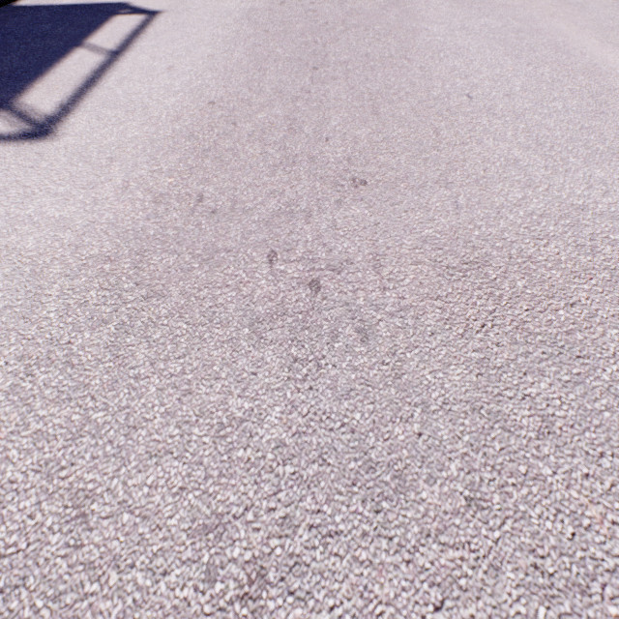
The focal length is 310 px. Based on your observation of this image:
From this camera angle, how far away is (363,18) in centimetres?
265

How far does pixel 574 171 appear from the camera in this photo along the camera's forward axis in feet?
4.24

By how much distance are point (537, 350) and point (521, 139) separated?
45.8 inches

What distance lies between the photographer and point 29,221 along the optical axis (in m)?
1.17

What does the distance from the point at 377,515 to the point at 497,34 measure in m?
3.29

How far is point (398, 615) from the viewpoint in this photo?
1.76 ft

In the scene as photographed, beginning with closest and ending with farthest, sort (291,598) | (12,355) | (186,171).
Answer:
(291,598), (12,355), (186,171)

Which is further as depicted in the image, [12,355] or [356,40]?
[356,40]

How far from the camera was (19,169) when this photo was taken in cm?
138

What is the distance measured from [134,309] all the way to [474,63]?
250cm

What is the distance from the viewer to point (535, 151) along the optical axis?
1388 mm

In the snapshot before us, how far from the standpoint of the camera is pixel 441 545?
0.59m

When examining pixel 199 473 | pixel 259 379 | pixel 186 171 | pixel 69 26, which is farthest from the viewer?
pixel 69 26

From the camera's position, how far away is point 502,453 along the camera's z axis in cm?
68

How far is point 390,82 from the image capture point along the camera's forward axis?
1.86 metres

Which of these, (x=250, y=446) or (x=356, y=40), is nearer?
(x=250, y=446)

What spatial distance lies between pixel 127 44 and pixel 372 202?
2.60 metres

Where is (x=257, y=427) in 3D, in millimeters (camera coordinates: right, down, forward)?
(-121, 275, 724)

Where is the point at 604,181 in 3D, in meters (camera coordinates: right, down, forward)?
(1.19, -0.52, 1.25)

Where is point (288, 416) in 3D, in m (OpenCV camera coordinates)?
(-0.05, 0.25, 0.74)

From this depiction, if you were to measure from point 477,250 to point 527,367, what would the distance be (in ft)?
1.38

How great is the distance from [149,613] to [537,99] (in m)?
2.55

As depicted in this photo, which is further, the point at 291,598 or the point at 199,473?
the point at 199,473
